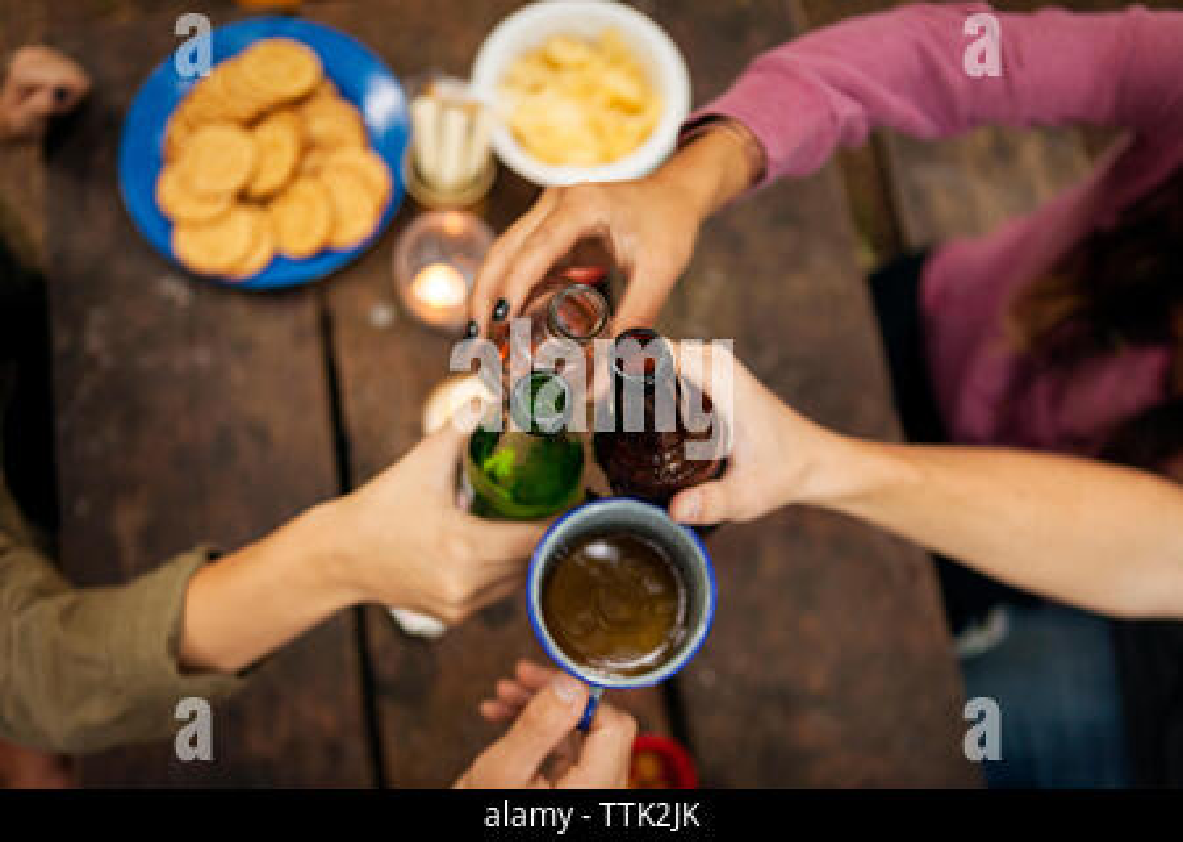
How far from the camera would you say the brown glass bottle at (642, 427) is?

~22.7 inches

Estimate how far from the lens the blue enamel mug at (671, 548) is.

~22.5 inches

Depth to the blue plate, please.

~32.4 inches

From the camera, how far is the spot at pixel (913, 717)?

~31.4 inches

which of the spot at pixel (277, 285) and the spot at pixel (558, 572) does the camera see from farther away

The spot at pixel (277, 285)

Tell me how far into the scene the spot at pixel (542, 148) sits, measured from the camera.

~30.3 inches

